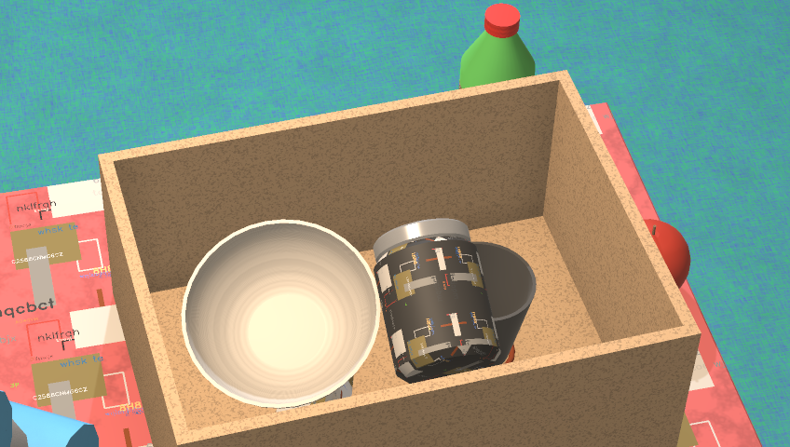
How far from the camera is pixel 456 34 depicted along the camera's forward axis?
308.7 centimetres

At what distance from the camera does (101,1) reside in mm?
3115

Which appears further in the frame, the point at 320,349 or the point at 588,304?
the point at 588,304

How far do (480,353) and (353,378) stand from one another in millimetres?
205

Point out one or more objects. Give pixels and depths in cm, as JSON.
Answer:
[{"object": "bowl", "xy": [280, 314], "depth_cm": 162.5}]

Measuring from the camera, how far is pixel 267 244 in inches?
63.86

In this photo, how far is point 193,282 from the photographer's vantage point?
1592 millimetres

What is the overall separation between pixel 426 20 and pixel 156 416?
63.81 inches

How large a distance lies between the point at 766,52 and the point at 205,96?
0.846 meters

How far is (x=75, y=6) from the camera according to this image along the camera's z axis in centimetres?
310.6

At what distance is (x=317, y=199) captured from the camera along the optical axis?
1.736 metres

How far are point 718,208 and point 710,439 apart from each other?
3.981 feet

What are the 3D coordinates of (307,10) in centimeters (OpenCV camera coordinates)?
(-13.3, -32.5, 311.5)

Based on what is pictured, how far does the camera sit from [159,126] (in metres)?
2.934

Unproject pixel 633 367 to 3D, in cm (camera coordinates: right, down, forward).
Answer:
(17.9, 10.8, 153.6)

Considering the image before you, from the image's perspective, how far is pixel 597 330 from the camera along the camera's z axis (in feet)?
5.717

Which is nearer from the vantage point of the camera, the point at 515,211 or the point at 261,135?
the point at 261,135
